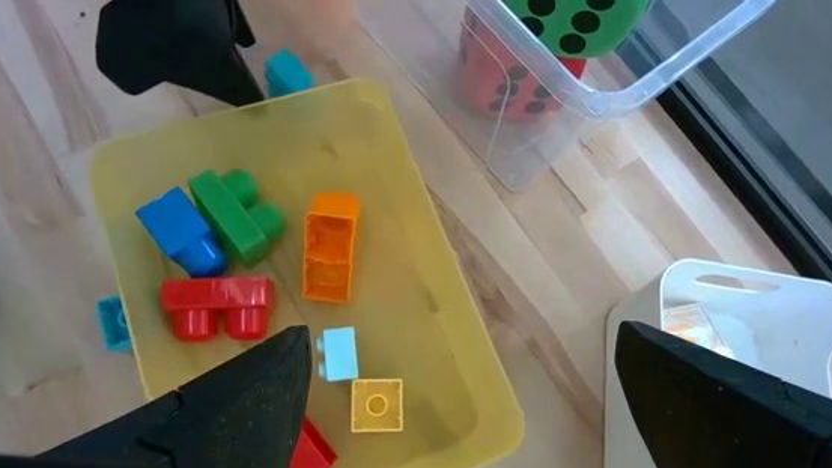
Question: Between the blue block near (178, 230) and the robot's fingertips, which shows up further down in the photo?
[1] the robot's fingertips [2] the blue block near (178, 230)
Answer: 1

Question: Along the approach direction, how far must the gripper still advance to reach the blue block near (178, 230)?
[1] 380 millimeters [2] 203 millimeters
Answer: 2

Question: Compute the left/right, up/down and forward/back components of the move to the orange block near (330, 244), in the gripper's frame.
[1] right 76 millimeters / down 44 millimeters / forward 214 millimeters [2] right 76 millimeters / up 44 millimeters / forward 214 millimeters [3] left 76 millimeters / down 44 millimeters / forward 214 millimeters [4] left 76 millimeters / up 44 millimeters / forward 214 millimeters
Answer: 3

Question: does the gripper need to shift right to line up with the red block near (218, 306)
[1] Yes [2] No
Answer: 2

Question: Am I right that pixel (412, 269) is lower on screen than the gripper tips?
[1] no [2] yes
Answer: 1

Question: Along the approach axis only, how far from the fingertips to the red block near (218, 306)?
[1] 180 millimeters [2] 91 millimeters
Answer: 1

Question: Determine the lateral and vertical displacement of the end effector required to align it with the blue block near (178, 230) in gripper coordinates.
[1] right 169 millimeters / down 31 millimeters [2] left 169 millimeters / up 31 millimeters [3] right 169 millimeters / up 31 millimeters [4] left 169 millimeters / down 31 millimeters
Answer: 4

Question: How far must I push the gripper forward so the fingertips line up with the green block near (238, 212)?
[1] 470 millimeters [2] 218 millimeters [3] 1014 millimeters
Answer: 2

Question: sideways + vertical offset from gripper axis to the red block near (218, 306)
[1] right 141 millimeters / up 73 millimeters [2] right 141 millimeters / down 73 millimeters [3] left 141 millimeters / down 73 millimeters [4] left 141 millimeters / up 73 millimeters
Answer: 3

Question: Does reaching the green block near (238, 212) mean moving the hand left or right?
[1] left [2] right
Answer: 1

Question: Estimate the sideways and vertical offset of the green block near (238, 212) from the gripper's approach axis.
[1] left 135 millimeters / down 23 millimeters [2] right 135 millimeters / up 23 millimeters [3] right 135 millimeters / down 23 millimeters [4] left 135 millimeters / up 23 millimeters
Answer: 1

